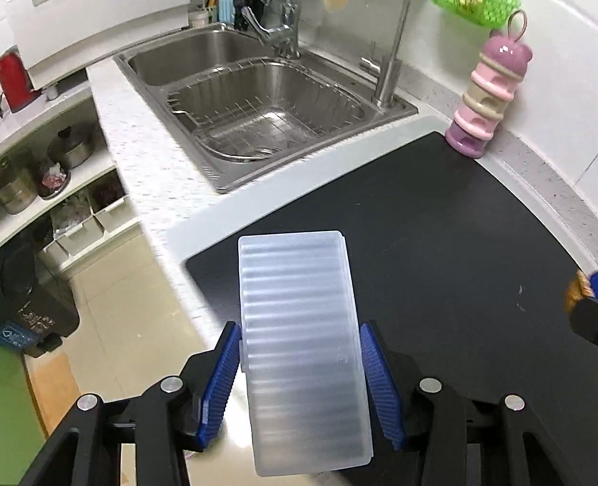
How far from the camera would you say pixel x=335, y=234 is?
13.7 cm
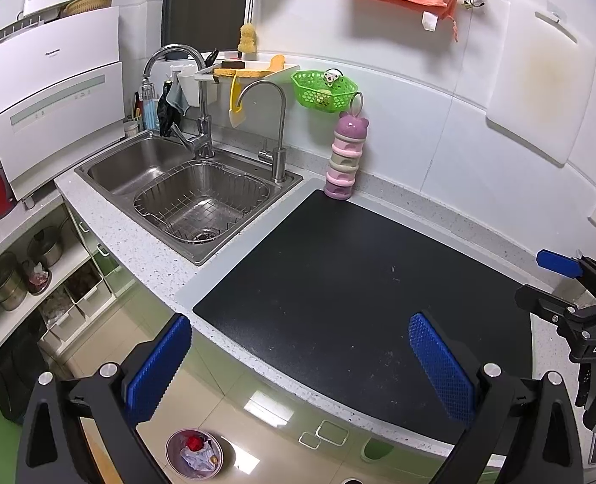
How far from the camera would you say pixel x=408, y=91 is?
49.6 cm
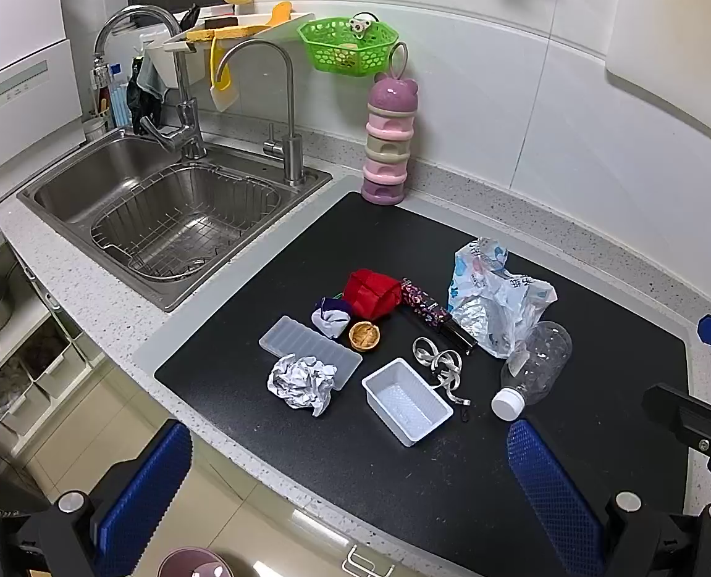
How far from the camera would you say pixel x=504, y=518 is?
29.4 cm
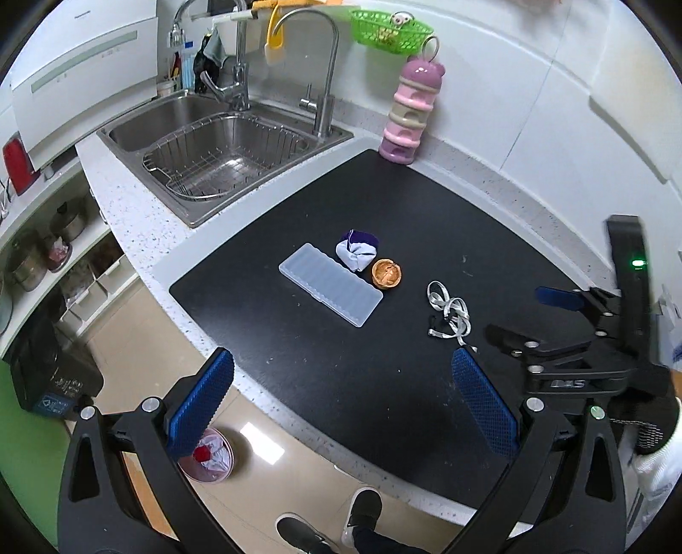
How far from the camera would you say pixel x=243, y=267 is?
28.2 cm
